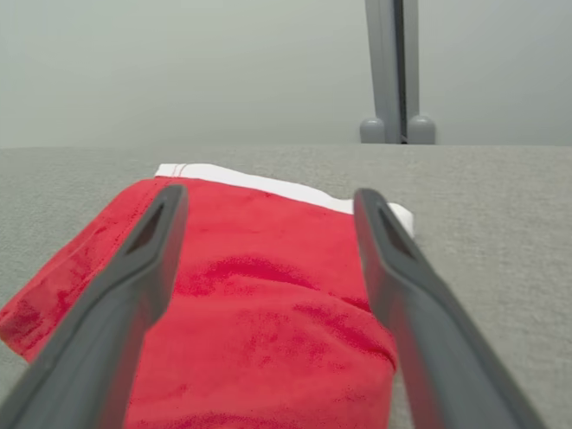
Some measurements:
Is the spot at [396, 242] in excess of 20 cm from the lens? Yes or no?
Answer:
no
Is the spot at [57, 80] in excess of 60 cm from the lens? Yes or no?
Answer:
yes
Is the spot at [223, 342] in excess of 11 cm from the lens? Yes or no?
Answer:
yes
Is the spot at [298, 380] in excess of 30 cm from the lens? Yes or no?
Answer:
no
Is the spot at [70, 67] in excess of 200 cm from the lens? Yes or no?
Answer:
no
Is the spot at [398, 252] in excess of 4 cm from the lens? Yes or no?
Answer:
yes
